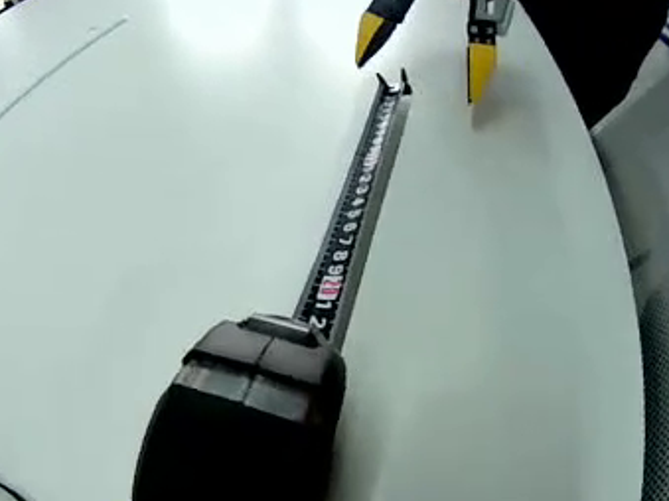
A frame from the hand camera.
[request] camera to the point at (640,253) distance pls
[reply] 285 mm
[request] camera to the point at (148,395) distance pls
[reply] 161 mm
[request] camera to the white power strip near (34,85) distance pls
[reply] 352 mm
[request] camera to the point at (370,344) distance pls
[reply] 187 mm
[request] camera to the point at (585,324) distance pls
[reply] 207 mm
[request] camera to the point at (514,330) distance pls
[reply] 199 mm
